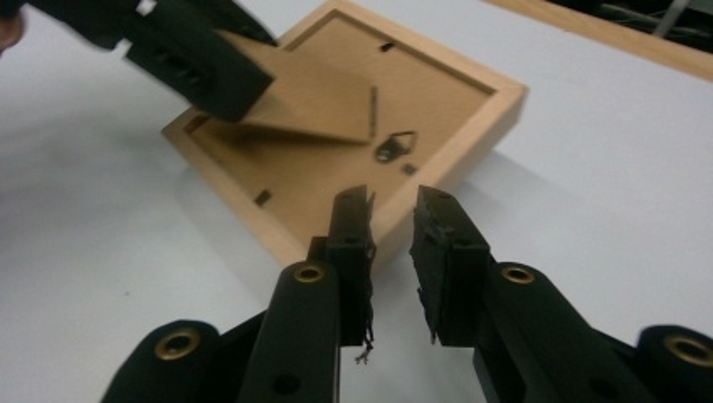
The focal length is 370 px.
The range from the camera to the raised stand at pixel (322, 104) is 151 mm.
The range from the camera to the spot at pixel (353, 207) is 92 mm.
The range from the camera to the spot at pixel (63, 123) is 220 mm.
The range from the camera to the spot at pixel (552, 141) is 217 mm.
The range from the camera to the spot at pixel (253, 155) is 164 mm.
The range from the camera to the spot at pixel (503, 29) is 305 mm.
